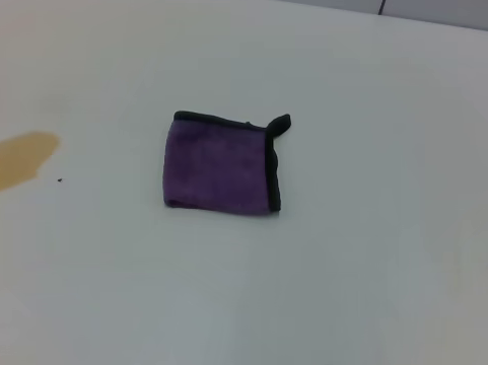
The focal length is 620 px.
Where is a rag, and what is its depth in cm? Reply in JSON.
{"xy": [220, 164], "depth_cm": 60.7}
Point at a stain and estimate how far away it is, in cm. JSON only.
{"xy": [13, 160], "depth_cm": 60.5}
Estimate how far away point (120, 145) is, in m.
0.626
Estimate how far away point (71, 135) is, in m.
0.628
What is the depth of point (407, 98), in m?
0.698
